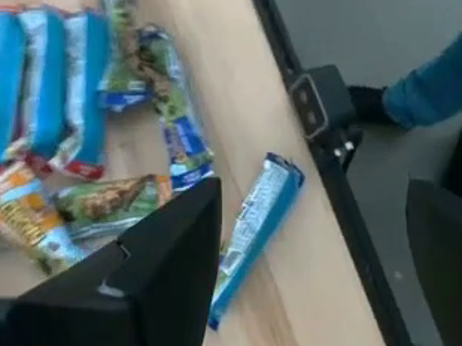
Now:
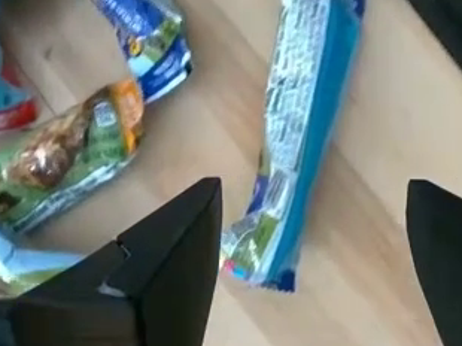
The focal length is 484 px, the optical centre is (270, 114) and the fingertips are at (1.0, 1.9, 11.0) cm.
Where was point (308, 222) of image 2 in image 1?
[239, 288]
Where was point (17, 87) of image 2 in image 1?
[102, 156]
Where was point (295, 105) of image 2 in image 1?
[254, 219]
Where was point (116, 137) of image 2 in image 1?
[153, 203]
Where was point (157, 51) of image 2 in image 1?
[192, 165]
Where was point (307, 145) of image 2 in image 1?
[254, 242]
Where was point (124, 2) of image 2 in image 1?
[187, 134]
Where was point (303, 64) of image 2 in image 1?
[265, 199]
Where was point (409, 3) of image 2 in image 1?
[325, 190]
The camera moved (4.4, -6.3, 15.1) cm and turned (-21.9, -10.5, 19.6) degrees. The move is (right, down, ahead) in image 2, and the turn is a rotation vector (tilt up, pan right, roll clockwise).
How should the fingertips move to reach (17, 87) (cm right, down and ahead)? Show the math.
In image 1: (102, 156)
Lens distortion: small
Corrected for the turn = (102, 156) rotated by (21.9, 10.5, -19.6) degrees = (185, 11)
Shift in x = 185 - 17 = 168 px
Pixels from centre = 185 - 270 = -85 px
Depth = (focal length * move right - pixels from centre * move ahead) / shift = (484 * 4.4 - (-85) * 15.1) / 168 = (2129.6 - (-1283.5)) / 168 = 3413.1 / 168 = 20.3 cm
Right of the camera = (x - centre x) * depth / focal length = (17 - 270) * 20.3 / 484 = -10.6 cm
Down from the camera = (y - centre y) * depth / focal length = (87 - 114) * 20.3 / 484 = -1.1 cm
Offset = (right, down, depth) - fingertips = (-10.6, -1.1, 20.3) - (1.0, 1.9, 11.0) = (-11.6, -3.0, 9.3) cm
Between the fingers? no
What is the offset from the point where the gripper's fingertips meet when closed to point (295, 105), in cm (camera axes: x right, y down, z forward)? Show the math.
In image 1: (254, 219)
Lens distortion: small
Corrected for the turn = (254, 219) rotated by (21.9, 10.5, -19.6) degrees = (347, 19)
Shift in y = 19 - 105 = -86 px
Pixels from centre = 19 - 114 = -95 px
Depth = (focal length * move down - pixels from centre * move ahead) / shift = (484 * (-6.3) - (-95) * 15.1) / (-86) = (-3049.2 - (-1434.5)) / (-86) = -1614.7 / (-86) = 18.8 cm
Right of the camera = (x - centre x) * depth / focal length = (295 - 270) * 18.8 / 484 = 1.0 cm
Down from the camera = (y - centre y) * depth / focal length = (105 - 114) * 18.8 / 484 = -0.3 cm
Offset = (right, down, depth) - fingertips = (1.0, -0.3, 18.8) - (1.0, 1.9, 11.0) = (0.0, -2.2, 7.8) cm
Between the fingers? no
